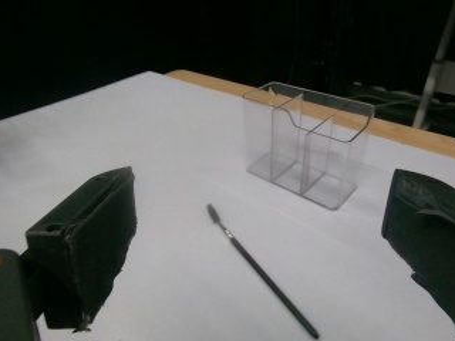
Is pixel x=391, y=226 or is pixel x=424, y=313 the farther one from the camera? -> pixel x=424, y=313
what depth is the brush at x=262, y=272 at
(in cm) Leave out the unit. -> 27.2
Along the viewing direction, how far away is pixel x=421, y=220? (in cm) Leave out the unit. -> 7.2
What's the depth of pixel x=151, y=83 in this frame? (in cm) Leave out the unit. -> 70.1
